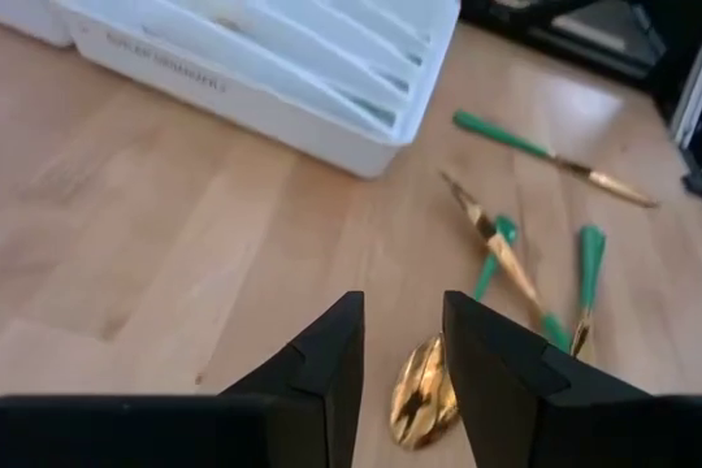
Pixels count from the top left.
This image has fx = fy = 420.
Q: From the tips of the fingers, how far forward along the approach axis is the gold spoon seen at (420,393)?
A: 86 millimeters.
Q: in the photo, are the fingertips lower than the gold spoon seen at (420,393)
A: No.
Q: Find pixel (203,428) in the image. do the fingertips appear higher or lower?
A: Higher.
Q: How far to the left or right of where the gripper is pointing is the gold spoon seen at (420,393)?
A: Right: 19 millimeters.
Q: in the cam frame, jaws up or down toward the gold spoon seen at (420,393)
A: Down.
